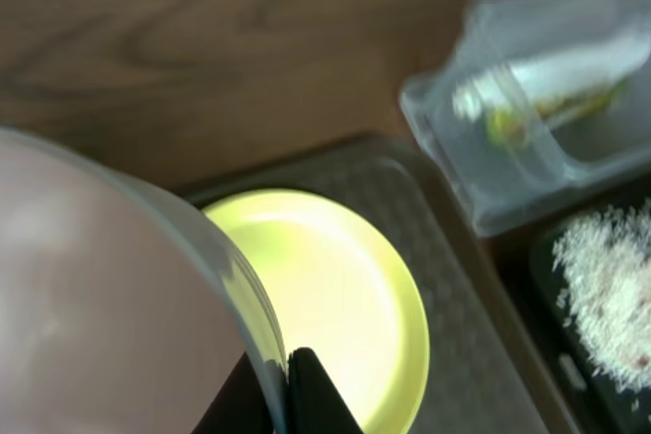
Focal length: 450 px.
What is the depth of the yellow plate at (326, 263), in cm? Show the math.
Physical size ≈ 17.3 cm
Edges: (276, 189), (412, 420)
Size in the image = √((412 − 276)² + (420 − 189)²) = 268 px
Distance = focal length × physical size / size in the image = 450 × 17.3 / 268 = 29.0 cm
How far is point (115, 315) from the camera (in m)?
0.115
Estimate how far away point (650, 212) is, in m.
0.381
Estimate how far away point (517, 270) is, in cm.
32.8
